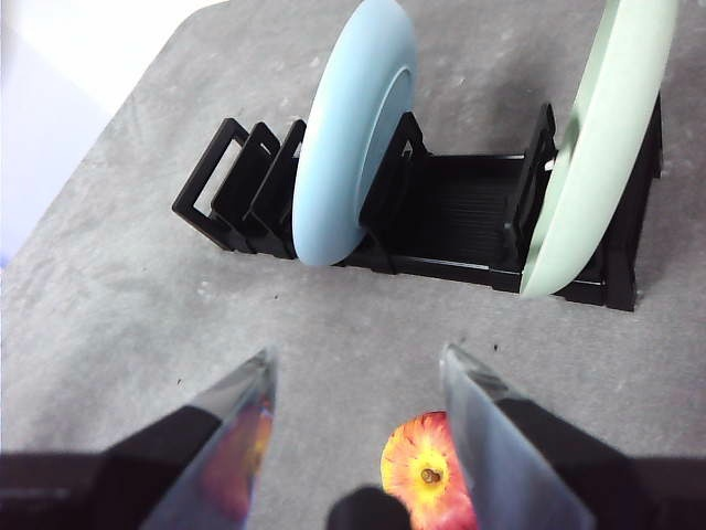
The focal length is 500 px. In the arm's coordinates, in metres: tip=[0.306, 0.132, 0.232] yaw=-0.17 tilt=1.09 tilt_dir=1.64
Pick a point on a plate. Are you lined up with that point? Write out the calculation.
Plate: at (366, 87)
Spot straight below the gripper: (515, 521)
Offset right in the picture ≈ -0.015 m
Offset up in the picture ≈ 0.194 m
Picture right, in the arm's axes = (cos(yaw), sin(yaw)) = (cos(-0.17), sin(-0.17)) = (0.986, -0.169)
Picture up, in the arm's axes = (-sin(yaw), cos(yaw)) = (0.169, 0.986)
Move = offset right × picture right + offset up × picture up = -0.015 × (0.986, -0.169) + 0.194 × (0.169, 0.986) = (0.018, 0.194) m
Goal = tip + move = (0.306, 0.132) + (0.018, 0.194) = (0.324, 0.326) m
Distance to move = √(0.018² + 0.194²) = 0.195 m
Lined up (within 0.02 m)? 0.195 ≥ 0.02, so no
